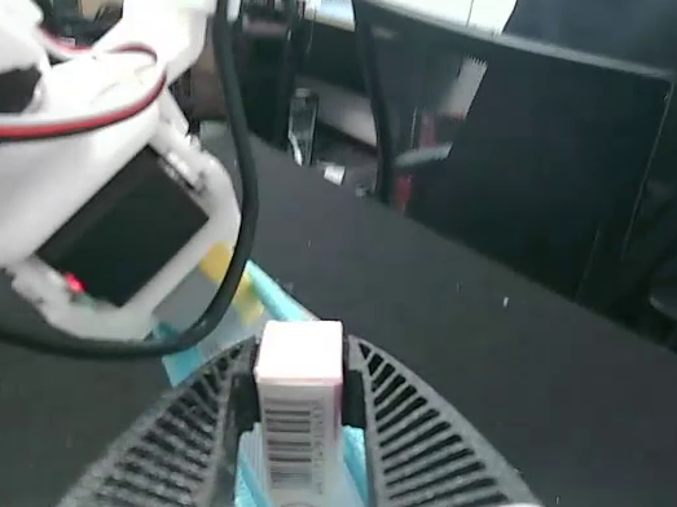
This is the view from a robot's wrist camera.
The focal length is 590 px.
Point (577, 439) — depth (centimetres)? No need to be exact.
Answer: 34 centimetres
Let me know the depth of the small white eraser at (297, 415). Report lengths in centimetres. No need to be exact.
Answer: 13 centimetres
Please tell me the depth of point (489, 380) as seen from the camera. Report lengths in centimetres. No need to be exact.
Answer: 38 centimetres
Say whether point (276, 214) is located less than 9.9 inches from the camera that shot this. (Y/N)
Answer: N
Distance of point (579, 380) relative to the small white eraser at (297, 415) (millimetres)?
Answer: 314 millimetres
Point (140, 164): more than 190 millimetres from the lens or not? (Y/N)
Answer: N
